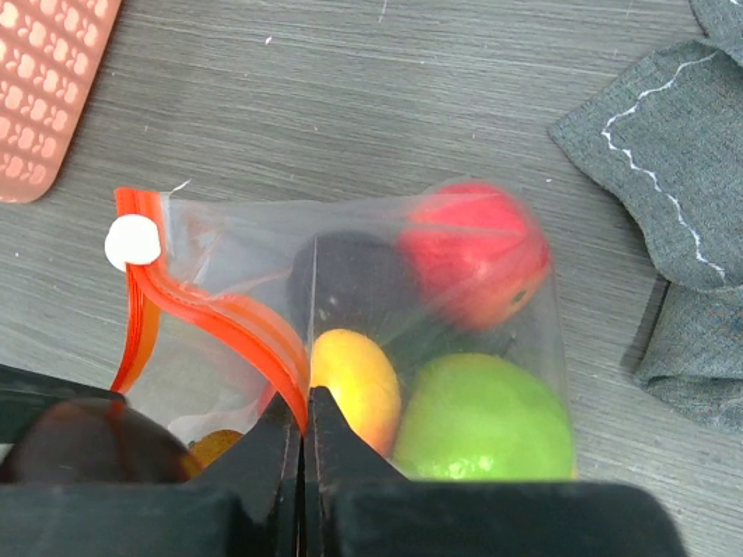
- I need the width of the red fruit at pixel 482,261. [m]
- Roughly 0.090 metres.
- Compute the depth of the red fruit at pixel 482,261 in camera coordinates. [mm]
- Roughly 331 millimetres.
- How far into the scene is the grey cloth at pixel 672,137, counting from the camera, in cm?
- Roughly 30.3 centimetres.
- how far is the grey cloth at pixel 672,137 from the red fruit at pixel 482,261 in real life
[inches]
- Roughly 4.8 inches.
